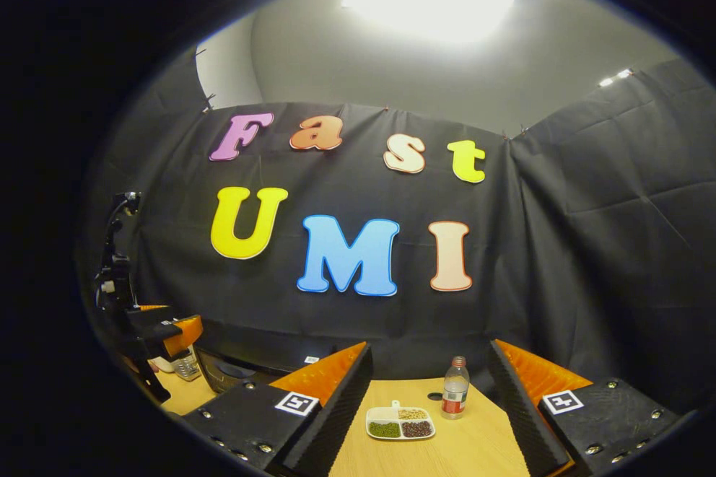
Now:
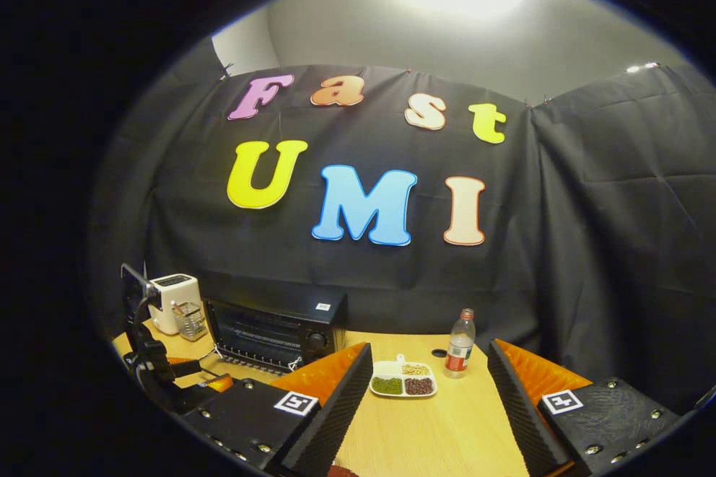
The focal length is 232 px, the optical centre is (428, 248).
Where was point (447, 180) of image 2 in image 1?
[430, 226]
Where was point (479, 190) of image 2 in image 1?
[463, 234]
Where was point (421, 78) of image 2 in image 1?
[398, 116]
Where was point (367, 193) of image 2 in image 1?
[350, 244]
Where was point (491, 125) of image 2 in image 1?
[470, 164]
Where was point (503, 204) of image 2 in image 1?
[488, 245]
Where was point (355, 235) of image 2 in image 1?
[340, 287]
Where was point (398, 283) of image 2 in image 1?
[387, 333]
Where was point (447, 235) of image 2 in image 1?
[434, 282]
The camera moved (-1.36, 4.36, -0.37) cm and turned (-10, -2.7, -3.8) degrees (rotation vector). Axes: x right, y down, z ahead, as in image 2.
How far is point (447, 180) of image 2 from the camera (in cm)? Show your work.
Same point in image 1: (430, 226)
Lens distortion: too large to triangulate
Depth by eye ≈ 82.9 cm
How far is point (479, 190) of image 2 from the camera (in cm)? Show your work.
Same point in image 1: (463, 234)
Lens distortion: too large to triangulate
Depth by eye ≈ 86.4 cm
